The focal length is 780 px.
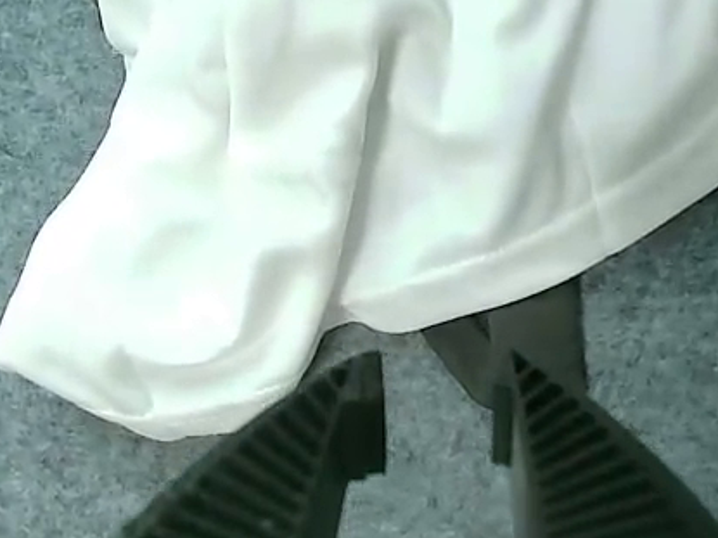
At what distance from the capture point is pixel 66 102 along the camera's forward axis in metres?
0.27

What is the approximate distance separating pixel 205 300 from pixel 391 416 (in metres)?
0.07

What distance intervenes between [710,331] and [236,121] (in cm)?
14.8

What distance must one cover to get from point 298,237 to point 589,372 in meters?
0.10

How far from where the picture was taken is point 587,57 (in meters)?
0.20

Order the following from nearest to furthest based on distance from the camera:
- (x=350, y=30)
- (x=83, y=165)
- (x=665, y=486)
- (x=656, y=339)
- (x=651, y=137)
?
(x=665, y=486), (x=350, y=30), (x=651, y=137), (x=656, y=339), (x=83, y=165)

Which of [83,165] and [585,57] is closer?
[585,57]

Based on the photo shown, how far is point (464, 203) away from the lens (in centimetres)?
21.1

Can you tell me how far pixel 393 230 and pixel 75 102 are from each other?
0.12 m

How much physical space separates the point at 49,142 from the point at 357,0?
13.6 centimetres

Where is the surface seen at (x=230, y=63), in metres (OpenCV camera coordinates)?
(-0.032, -0.051, 0.196)

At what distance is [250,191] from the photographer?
0.21 meters

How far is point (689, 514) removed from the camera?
0.281 feet

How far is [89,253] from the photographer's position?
0.787 feet

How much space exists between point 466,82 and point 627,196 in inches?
2.26

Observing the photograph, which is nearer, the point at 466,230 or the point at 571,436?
the point at 571,436

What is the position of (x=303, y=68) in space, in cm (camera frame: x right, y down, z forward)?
(-1.4, -5.0, 19.3)

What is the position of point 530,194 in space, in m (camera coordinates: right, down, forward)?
(0.046, -0.020, 0.208)

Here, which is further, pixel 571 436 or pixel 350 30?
pixel 350 30

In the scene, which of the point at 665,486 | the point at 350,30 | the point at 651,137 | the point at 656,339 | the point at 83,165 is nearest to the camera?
the point at 665,486

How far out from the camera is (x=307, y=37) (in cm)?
18.8

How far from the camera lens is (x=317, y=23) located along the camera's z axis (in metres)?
0.19

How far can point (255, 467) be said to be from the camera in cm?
10.0
